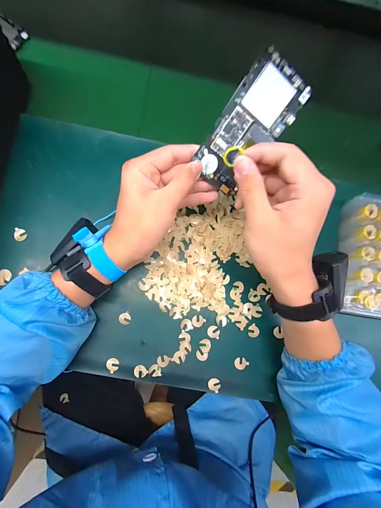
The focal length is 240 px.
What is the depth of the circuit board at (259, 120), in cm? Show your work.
Edges: (291, 66), (208, 183)
Real span: about 15.5 cm
Apparent span = sqrt((291 - 208)^2 + (183 - 66)^2) = 143 px
Distance = focal length * real span / apparent span = 240 * 15.5 / 143 = 26.0 cm
